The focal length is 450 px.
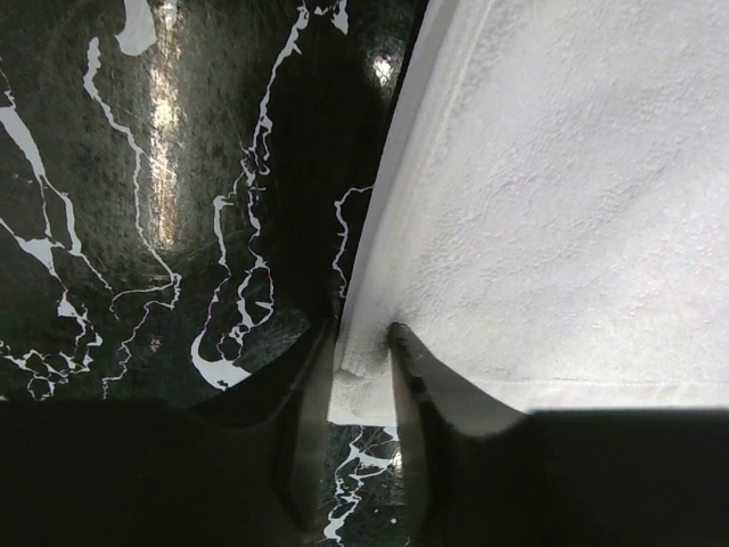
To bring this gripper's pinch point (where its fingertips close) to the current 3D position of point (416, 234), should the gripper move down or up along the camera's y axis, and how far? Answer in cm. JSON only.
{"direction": "up", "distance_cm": 3.3}

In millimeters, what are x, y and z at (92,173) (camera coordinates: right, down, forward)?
(-70, -27, 113)

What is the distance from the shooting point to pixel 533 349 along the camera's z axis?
170 mm

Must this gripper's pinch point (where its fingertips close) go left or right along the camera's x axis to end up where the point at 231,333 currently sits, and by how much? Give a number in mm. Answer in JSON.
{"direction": "left", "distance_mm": 43}

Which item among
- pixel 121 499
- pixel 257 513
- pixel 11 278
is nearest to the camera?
pixel 121 499

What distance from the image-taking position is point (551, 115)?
120mm

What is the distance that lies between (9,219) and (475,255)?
132 millimetres

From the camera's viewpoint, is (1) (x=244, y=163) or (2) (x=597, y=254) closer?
(1) (x=244, y=163)

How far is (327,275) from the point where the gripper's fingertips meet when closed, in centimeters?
2.4

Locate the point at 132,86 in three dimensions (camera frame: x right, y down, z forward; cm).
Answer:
(-5.5, -4.5, 10.4)

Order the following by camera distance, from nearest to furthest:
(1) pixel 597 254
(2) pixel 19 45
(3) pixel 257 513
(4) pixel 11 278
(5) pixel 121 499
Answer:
1. (5) pixel 121 499
2. (3) pixel 257 513
3. (2) pixel 19 45
4. (4) pixel 11 278
5. (1) pixel 597 254

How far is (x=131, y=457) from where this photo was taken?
3.2cm

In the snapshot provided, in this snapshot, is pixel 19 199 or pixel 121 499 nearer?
pixel 121 499

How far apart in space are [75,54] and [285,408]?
9.2cm

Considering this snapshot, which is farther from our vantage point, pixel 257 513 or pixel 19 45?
pixel 19 45

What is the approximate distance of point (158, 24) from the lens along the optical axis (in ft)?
0.321

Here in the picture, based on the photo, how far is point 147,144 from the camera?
11.1 centimetres

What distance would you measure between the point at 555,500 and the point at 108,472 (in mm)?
31

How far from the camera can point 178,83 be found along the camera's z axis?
10.5 centimetres

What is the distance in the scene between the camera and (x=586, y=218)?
0.140 metres

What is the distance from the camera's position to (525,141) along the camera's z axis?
0.405ft

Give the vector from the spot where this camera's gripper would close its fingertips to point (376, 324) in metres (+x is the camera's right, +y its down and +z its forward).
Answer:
(0.005, -0.003, 0.004)

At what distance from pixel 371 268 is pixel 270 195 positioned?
0.128 ft

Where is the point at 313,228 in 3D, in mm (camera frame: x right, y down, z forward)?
(-15, -14, 131)

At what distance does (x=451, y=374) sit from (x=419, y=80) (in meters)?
0.073

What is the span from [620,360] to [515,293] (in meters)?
0.066

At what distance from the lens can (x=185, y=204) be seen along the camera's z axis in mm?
121
